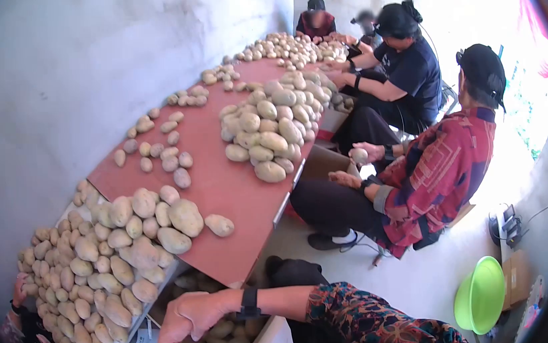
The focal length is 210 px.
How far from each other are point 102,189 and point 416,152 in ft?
3.443

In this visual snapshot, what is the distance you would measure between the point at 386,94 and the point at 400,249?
69.6cm

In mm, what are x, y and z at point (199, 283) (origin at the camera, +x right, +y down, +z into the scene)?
(-291, 453, 691)

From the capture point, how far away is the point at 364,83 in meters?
0.885

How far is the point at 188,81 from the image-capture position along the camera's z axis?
98.1cm

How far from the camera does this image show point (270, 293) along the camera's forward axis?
0.322 m

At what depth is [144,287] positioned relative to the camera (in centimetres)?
35.9

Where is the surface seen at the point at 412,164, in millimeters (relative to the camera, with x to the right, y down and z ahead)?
(410, -17, 504)

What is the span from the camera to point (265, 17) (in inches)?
56.97

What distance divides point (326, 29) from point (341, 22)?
0.507 meters

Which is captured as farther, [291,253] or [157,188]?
[291,253]

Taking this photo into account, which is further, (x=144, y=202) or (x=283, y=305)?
(x=144, y=202)

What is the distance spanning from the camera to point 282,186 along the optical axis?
0.603 metres

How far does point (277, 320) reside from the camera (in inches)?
18.72

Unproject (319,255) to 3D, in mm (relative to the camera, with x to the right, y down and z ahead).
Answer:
(205, 375, 849)

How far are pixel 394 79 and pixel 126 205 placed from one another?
3.900 feet

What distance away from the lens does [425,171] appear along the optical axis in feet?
1.375

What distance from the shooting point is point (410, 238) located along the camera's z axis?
0.549 meters

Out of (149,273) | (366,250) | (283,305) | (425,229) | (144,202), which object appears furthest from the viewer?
(366,250)

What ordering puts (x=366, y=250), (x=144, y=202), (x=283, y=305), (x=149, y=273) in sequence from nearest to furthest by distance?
(x=283, y=305), (x=149, y=273), (x=144, y=202), (x=366, y=250)

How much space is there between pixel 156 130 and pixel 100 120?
1.013 ft

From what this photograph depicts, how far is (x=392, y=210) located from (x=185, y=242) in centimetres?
56.9
